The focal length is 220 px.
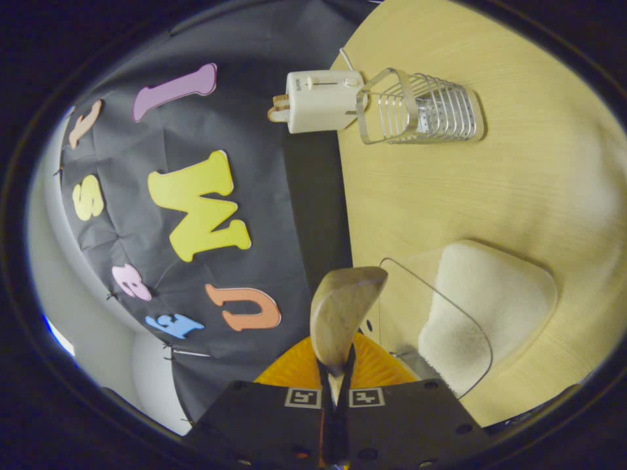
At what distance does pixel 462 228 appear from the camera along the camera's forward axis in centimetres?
25.3

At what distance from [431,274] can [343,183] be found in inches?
18.40

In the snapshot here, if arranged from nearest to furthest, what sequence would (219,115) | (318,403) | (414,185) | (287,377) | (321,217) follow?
(318,403) → (287,377) → (414,185) → (219,115) → (321,217)

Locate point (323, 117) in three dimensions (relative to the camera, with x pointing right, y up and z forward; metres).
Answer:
(0.016, 0.294, 0.410)

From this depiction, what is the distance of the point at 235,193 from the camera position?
631mm

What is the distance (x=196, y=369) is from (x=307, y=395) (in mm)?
1412

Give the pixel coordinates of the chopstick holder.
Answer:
(423, 108)

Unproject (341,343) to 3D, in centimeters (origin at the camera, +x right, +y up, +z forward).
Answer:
(1.3, -6.1, 9.4)

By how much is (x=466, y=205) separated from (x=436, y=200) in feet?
0.211

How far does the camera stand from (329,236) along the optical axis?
2.494 feet

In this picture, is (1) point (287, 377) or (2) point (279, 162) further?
(2) point (279, 162)

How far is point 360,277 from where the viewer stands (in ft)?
0.323

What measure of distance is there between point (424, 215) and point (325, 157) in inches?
16.49

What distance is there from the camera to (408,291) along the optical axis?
43.6cm

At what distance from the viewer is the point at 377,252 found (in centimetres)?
56.9

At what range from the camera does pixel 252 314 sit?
842mm

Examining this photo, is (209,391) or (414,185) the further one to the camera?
(209,391)

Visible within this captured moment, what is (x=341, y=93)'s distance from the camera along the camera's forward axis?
13.77 inches
